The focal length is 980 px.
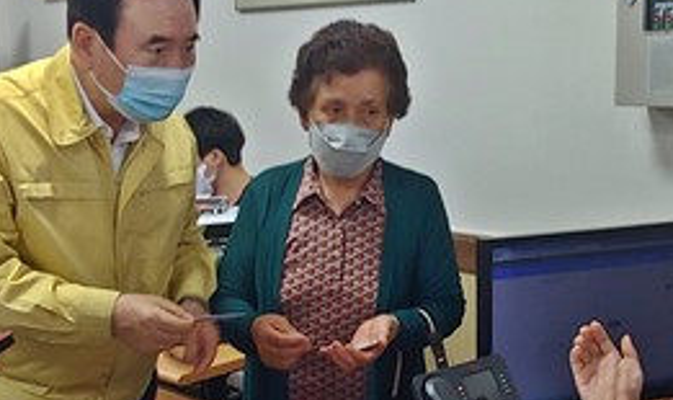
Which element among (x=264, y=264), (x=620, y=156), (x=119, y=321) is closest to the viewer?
(x=119, y=321)

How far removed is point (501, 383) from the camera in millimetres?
1537

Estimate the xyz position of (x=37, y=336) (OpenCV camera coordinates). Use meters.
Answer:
(-0.50, 0.23, 1.59)

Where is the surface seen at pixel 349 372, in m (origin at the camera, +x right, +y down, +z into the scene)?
(0.02, 0.32, 1.78)

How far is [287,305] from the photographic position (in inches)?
70.9

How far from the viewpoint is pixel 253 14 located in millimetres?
3326

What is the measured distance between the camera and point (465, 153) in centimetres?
277

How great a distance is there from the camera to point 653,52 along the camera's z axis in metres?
2.22

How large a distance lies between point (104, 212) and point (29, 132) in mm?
183

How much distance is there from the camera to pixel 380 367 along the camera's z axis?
5.82 feet

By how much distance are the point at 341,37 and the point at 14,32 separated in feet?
9.90

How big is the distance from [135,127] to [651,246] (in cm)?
96

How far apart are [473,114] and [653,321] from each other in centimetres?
102

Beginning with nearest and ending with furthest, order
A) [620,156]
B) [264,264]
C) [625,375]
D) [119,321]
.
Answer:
[625,375] → [119,321] → [264,264] → [620,156]

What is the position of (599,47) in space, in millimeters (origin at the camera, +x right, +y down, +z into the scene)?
(637, -367, 2435)

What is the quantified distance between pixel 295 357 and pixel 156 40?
22.9 inches

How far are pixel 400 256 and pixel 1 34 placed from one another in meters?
3.24

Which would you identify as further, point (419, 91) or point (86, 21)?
point (419, 91)

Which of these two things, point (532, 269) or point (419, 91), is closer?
point (532, 269)

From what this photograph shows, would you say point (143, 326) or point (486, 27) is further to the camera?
point (486, 27)

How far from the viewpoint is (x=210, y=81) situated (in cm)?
353

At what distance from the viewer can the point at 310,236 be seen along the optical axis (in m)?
1.82

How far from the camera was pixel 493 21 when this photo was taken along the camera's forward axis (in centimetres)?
265
